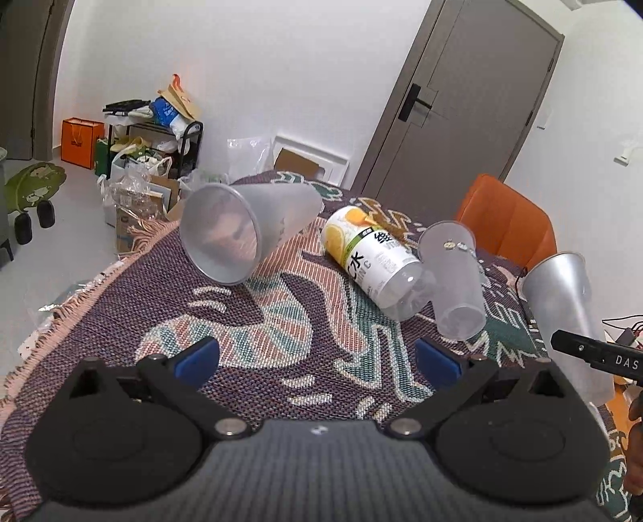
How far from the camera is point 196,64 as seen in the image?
1.336 m

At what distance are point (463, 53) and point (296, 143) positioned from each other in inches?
43.87

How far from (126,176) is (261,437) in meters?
1.263

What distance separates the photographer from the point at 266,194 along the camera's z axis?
251 millimetres

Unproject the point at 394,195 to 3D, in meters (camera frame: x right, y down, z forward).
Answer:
(0.448, -0.426, 1.695)

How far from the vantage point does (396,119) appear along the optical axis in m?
1.460

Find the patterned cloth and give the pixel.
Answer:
[261, 321]

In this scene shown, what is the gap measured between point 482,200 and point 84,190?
2.078 metres

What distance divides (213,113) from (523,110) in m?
1.853

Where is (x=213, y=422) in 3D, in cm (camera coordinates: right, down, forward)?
(-2.5, 3.6, 6.1)

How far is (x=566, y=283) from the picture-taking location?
0.203 m

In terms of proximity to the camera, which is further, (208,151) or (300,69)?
(208,151)

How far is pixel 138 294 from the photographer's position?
20.5 centimetres

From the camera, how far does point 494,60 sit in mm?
1166

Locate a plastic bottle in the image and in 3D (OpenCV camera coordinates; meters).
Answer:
[373,257], at (0.050, -0.010, 0.274)

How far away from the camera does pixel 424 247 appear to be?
0.378 m

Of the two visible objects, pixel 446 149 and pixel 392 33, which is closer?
pixel 392 33

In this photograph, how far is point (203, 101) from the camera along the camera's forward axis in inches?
57.80

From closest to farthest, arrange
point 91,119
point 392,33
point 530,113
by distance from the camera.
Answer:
point 392,33 → point 530,113 → point 91,119
